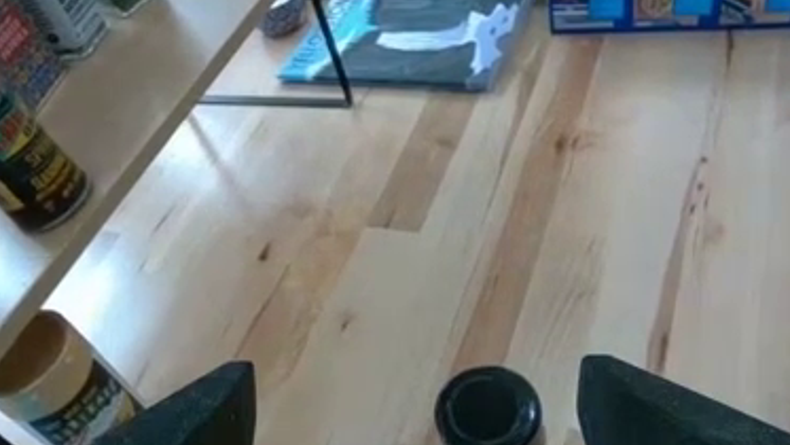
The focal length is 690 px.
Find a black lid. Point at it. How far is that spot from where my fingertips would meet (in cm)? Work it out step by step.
Where the fingertips would meet: at (409, 390), depth ≈ 11.0 cm
Black lid: at (490, 412), depth ≈ 28.8 cm
Ahead = object depth - fingertip depth = 28.8 - 11.0 = 17.8 cm
Right of the fingertips ≈ 5.0 cm
Down from the fingertips ≈ 4.0 cm
Straight-line distance = √(ahead² + right² + down²) = √(17.8² + 5.0² + 4.0²) = 18.9 cm
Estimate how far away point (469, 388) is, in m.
0.297
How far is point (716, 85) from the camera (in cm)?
51.8
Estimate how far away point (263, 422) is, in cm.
43.6
